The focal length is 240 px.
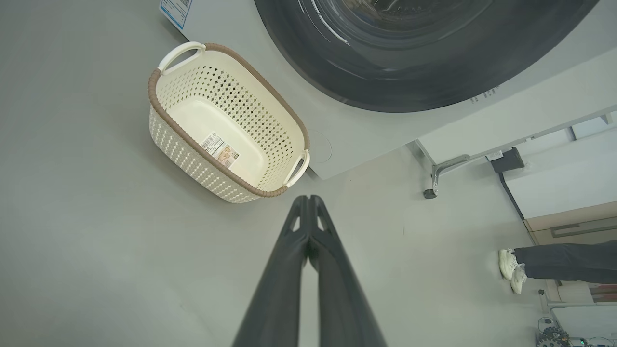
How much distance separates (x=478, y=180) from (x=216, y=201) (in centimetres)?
243.0

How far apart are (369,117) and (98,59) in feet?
1.775

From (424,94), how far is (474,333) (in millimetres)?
1268

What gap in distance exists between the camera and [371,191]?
2.896ft

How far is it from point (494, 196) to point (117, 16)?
10.091ft

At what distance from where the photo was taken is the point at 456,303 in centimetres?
103.6

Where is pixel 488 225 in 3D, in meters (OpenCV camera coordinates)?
(1.446, 0.450, 1.843)

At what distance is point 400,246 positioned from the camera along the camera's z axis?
0.888 m

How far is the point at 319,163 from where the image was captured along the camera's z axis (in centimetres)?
64.2

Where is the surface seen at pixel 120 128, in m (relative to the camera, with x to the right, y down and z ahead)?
(-0.338, -0.072, 0.415)

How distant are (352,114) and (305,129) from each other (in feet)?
0.352

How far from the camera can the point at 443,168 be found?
125.5 centimetres

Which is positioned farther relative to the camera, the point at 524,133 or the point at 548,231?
the point at 548,231

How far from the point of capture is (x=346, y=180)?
2.633 ft

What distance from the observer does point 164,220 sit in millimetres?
412

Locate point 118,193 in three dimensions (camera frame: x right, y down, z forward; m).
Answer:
(-0.313, 0.040, 0.382)

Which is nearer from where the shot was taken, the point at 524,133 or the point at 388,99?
the point at 388,99

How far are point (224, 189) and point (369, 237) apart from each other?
0.537m

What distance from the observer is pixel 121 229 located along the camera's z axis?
36.8cm

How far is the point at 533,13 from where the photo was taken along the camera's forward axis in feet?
0.873

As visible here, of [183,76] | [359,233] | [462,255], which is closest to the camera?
[183,76]

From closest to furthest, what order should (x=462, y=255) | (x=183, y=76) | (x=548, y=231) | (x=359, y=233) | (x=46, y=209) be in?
(x=46, y=209) → (x=183, y=76) → (x=359, y=233) → (x=462, y=255) → (x=548, y=231)
